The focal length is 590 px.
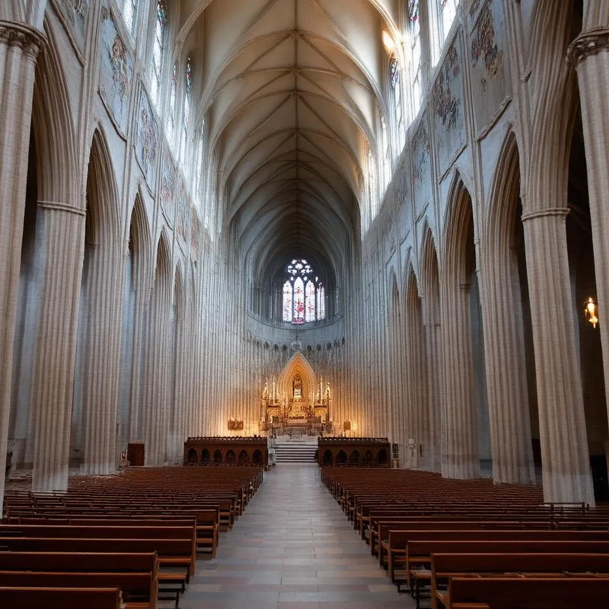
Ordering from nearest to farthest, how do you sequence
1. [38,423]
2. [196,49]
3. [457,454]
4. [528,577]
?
1. [528,577]
2. [38,423]
3. [457,454]
4. [196,49]

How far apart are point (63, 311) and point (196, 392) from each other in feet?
63.9

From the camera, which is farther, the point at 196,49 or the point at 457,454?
the point at 196,49

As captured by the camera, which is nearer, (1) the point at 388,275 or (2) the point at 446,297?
(2) the point at 446,297

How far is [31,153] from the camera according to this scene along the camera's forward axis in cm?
1871

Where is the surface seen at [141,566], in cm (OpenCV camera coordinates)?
(-119, 191, 429)

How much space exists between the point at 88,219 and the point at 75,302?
5677 mm

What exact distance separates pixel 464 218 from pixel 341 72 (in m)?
15.6

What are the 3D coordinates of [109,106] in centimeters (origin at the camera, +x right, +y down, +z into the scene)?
(-546, -553, 1641)

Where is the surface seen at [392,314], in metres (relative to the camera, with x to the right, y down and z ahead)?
(4.42, 0.53, 29.89)

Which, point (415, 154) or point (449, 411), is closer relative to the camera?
point (449, 411)

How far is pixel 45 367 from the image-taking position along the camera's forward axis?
42.0 ft

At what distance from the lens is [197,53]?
28393 mm

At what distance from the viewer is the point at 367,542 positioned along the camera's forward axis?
8399 mm

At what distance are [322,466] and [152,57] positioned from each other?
1840 centimetres

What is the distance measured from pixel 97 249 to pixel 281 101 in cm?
2142

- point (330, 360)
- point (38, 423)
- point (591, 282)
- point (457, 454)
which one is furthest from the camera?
point (330, 360)

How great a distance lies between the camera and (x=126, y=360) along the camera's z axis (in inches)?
952

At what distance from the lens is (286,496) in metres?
15.6

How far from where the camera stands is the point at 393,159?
2836 centimetres

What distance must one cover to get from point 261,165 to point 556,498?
33886mm

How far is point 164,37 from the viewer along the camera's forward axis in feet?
76.9

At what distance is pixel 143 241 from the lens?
2178 centimetres
